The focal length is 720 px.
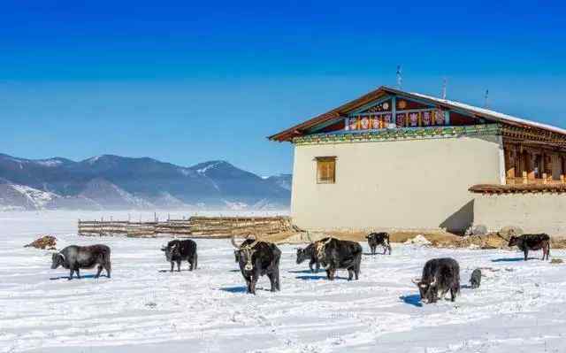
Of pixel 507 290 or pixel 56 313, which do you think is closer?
pixel 56 313

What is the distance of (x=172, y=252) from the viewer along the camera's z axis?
20.6 meters

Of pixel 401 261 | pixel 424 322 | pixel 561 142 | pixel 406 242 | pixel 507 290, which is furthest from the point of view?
pixel 561 142

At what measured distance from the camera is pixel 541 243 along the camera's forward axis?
22.7 m

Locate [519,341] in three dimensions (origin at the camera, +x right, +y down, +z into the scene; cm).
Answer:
(335, 233, 1023)

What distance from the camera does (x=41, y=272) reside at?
2161 cm

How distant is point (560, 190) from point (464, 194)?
4.84 meters

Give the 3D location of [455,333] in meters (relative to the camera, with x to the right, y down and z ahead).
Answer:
(2.60, 2.36, 10.84)

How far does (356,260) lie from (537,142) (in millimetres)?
21407

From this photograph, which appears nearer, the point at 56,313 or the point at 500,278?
the point at 56,313

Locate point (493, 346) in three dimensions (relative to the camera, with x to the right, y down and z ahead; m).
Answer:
(2.89, 2.33, 9.91)

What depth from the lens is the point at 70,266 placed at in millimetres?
19109

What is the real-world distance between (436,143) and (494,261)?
1268cm

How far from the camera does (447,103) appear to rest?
34.8 metres

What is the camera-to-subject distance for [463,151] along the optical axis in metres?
34.0

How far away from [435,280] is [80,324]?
6.50 meters

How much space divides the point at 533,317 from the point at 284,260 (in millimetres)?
13008

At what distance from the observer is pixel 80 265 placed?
62.8 feet

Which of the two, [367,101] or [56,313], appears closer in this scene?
[56,313]

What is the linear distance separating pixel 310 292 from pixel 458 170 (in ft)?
65.9

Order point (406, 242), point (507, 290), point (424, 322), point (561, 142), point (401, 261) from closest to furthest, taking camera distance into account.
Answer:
1. point (424, 322)
2. point (507, 290)
3. point (401, 261)
4. point (406, 242)
5. point (561, 142)

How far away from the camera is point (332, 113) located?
37094 mm

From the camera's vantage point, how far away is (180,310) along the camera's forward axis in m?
13.4
